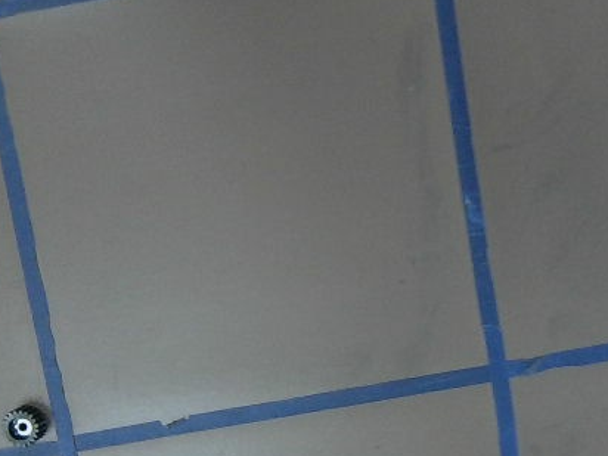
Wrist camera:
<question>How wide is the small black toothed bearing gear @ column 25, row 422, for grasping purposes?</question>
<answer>24 millimetres.</answer>
